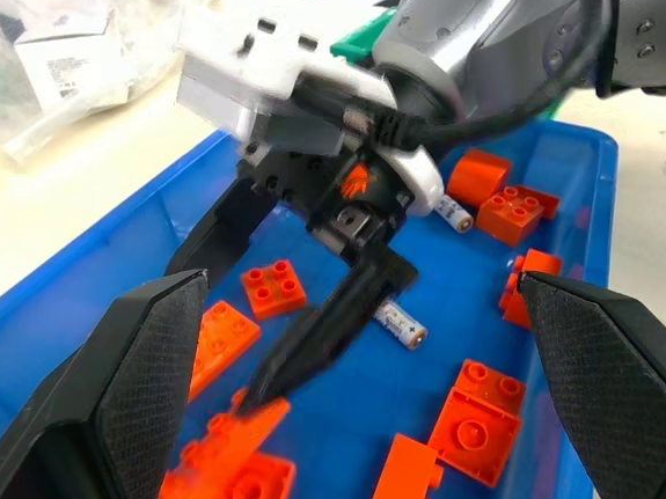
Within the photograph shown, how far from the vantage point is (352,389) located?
8.60 inches

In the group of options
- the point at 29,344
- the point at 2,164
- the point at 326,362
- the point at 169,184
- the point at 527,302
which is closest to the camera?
the point at 527,302

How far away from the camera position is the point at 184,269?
0.20 meters

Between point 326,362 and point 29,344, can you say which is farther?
point 29,344

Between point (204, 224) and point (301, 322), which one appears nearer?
point (301, 322)

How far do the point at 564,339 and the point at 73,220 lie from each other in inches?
13.15

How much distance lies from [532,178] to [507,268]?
7.9 cm

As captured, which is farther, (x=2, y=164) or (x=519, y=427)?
(x=2, y=164)

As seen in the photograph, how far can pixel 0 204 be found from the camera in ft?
1.10

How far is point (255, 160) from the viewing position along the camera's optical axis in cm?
17.3

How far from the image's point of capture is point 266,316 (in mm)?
247

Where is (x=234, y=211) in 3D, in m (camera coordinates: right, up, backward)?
(-0.044, 0.017, -0.201)

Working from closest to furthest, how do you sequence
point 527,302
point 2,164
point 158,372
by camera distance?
point 158,372, point 527,302, point 2,164

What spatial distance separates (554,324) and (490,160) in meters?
0.24

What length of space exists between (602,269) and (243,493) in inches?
7.08

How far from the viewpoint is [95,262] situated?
0.22 m

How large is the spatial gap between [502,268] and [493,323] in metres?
0.04

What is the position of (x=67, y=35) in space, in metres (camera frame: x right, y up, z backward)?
(-0.230, 0.186, -0.385)

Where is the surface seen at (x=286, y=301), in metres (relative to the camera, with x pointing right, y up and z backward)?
(-0.025, -0.028, -0.247)

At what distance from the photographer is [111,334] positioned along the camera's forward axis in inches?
2.66

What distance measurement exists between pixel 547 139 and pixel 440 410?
19.5 centimetres

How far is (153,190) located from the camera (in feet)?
0.79

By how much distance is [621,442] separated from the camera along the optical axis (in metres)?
0.07
